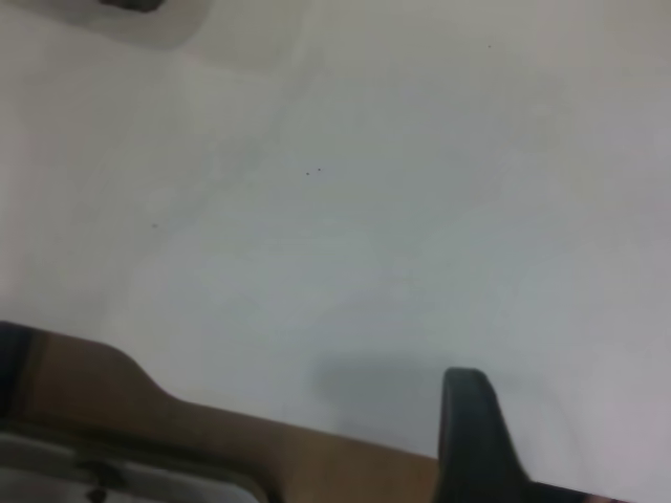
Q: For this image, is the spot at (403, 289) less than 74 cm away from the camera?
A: Yes
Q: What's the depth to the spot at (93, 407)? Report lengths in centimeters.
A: 119.1 cm
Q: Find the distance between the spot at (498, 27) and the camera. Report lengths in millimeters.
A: 479 mm
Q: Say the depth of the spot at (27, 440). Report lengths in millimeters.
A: 1091 mm
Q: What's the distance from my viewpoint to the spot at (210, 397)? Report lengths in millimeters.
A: 427 mm
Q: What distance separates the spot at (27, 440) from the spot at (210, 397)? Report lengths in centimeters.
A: 82.1 cm
